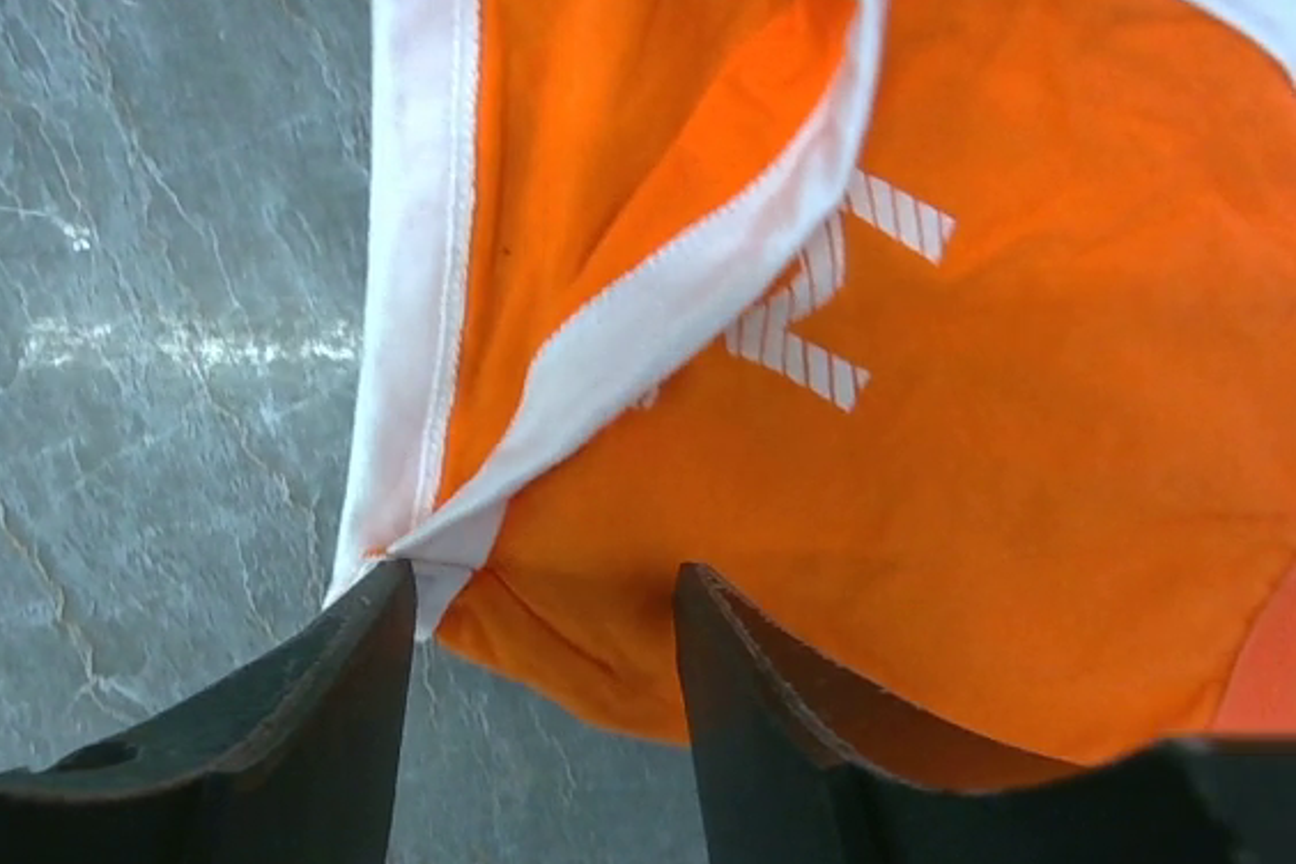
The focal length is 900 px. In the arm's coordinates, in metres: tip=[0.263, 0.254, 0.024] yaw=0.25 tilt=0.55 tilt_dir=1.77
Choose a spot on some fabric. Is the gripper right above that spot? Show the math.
Fabric: at (798, 283)
Where the gripper would land: (544, 573)
Gap right in the image ≈ 0.041 m
Gap up in the image ≈ 0.050 m
Image right, in the arm's axes = (cos(yaw), sin(yaw)) = (cos(0.25), sin(0.25)) = (0.969, 0.247)
Image up, in the arm's axes = (-sin(yaw), cos(yaw)) = (-0.247, 0.969)
Move = gap right · image right + gap up · image up = 0.041 · (0.969, 0.247) + 0.050 · (-0.247, 0.969) = (0.027, 0.059) m
Goal = tip + move = (0.263, 0.254) + (0.027, 0.059) = (0.290, 0.313) m
Length of the move = √(0.027² + 0.059²) = 0.065 m
Lined up (within 0.02 m)? 0.065 ≥ 0.02, so no
